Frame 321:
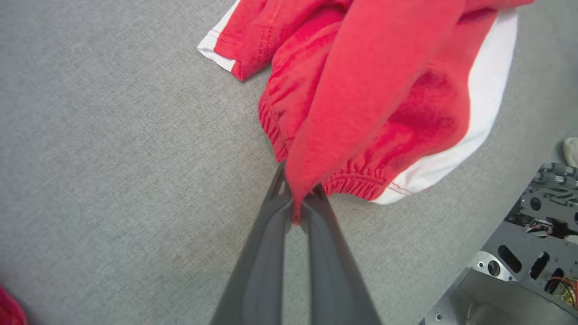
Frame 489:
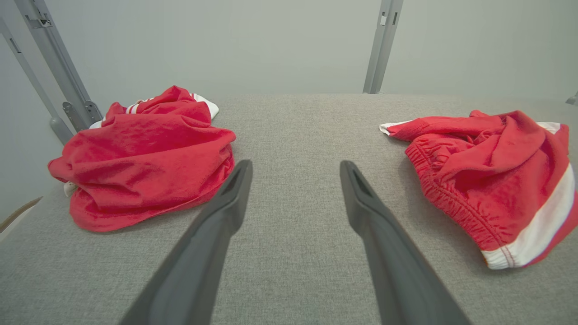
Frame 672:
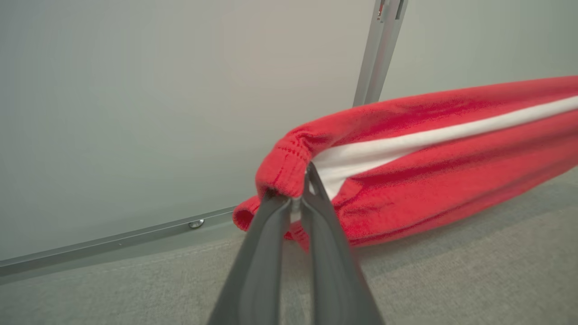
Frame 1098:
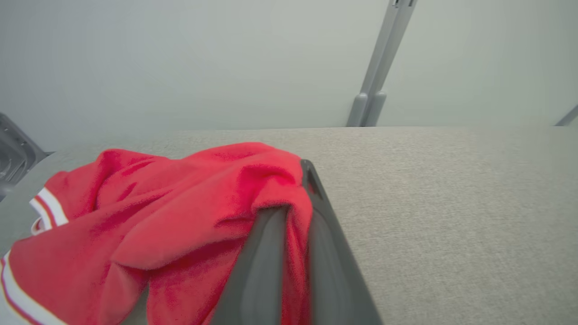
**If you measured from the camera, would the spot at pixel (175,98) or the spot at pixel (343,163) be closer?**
the spot at pixel (343,163)

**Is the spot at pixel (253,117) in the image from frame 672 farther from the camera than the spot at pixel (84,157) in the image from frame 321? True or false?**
true

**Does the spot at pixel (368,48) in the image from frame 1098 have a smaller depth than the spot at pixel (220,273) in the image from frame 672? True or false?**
false

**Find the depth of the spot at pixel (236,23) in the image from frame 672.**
0.279m

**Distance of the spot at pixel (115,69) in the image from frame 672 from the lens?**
0.261m

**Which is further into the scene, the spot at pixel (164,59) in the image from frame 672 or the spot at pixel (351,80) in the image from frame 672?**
the spot at pixel (351,80) in the image from frame 672

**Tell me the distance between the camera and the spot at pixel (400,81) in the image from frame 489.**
0.775m

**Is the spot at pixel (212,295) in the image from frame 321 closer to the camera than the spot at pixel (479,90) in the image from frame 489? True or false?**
true

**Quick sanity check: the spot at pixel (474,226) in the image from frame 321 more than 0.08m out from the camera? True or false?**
true

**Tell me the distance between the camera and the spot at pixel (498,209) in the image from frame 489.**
0.178m

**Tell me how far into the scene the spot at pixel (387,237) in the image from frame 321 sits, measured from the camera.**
0.162m

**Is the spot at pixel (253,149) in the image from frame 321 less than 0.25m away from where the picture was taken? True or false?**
true

